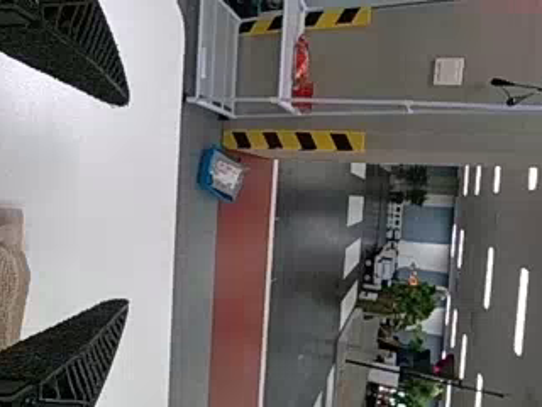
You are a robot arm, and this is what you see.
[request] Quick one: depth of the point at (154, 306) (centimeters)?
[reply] The range from the camera to the point at (154, 306) is 38.4 centimeters.
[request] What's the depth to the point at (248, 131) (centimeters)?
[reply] From where the picture was taken, the point at (248, 131) is about 203.0 centimeters away.
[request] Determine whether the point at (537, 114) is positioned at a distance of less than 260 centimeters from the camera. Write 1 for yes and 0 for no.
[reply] 1
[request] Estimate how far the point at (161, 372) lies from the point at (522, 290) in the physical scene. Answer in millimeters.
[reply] A string stretched from the point at (522, 290) to the point at (161, 372) would measure 6178 millimeters.
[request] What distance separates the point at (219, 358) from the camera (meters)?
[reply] From where the picture was taken, the point at (219, 358) is about 2.310 meters away.
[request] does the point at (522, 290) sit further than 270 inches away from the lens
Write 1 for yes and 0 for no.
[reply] 0
